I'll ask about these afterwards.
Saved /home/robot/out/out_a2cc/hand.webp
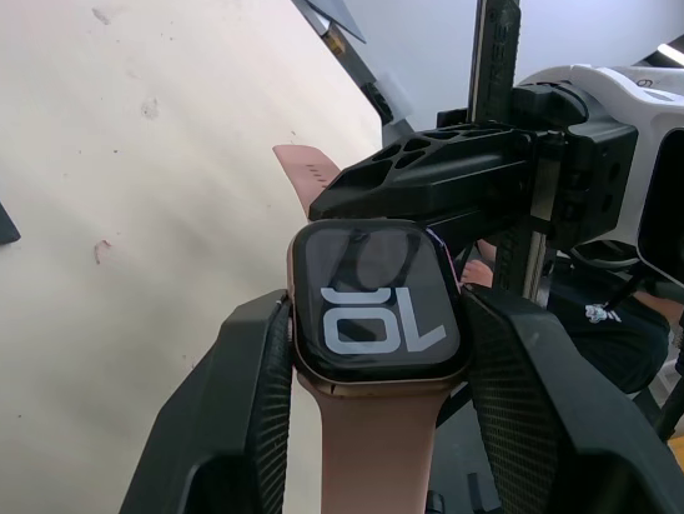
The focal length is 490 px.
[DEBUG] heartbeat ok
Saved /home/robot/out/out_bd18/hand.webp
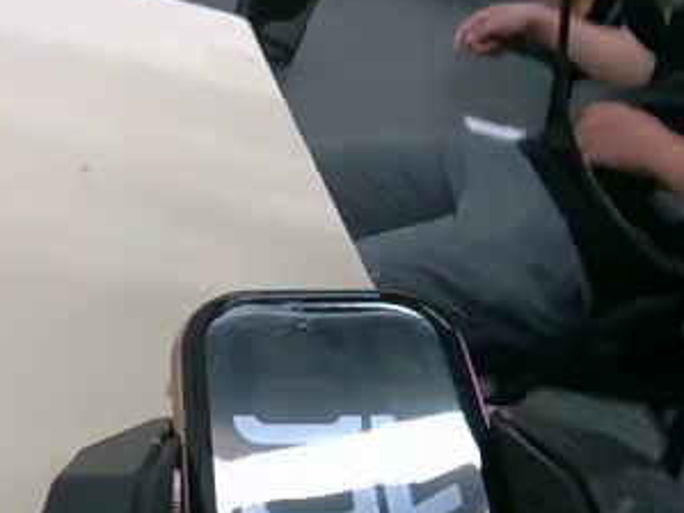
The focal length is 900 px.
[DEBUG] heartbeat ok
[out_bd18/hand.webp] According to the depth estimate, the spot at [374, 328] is 4.4 in from the camera.
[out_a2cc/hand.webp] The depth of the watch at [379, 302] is 3.9 in.
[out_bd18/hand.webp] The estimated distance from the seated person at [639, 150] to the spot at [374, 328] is 38.8 in.
